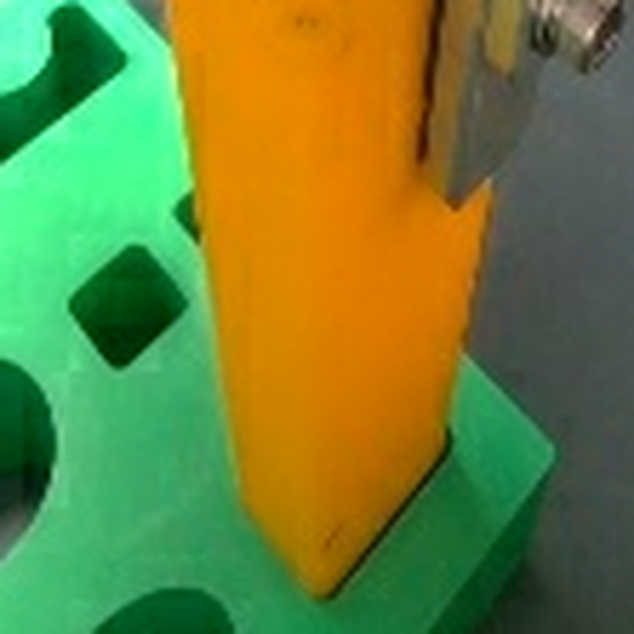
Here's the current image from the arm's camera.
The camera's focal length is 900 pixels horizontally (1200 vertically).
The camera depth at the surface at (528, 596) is 28 centimeters.
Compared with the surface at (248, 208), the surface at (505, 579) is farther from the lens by 13 centimeters.
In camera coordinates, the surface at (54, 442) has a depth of 27 centimeters.
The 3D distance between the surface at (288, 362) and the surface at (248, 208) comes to 3 centimeters.
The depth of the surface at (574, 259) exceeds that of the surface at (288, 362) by 17 centimeters.
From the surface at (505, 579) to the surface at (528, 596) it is 1 centimeter.
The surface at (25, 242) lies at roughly 27 centimeters from the camera.
